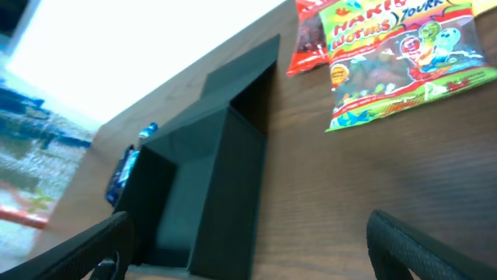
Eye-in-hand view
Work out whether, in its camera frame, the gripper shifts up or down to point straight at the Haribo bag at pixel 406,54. up
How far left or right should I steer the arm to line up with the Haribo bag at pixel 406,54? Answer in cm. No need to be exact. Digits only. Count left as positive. -16
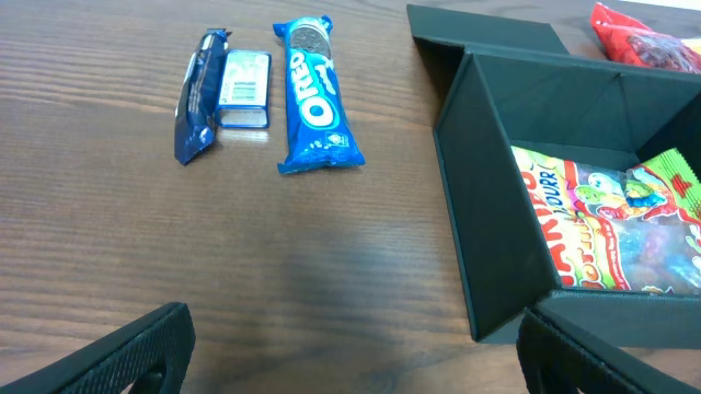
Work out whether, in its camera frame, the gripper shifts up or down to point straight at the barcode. up
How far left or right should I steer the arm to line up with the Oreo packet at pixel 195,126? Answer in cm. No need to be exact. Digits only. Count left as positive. 11
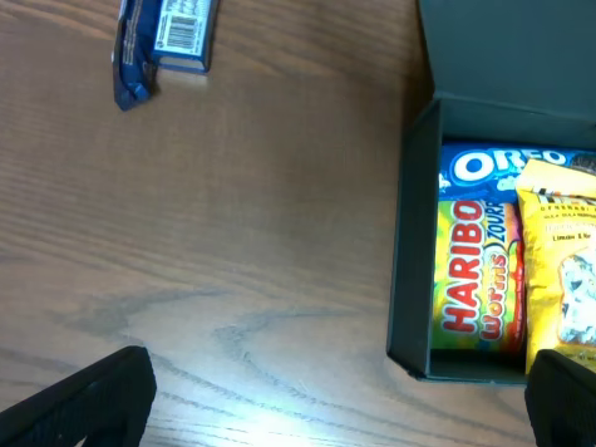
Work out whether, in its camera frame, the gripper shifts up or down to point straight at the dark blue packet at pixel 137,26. up
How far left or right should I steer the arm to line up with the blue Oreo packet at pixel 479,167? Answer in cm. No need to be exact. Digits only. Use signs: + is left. -11
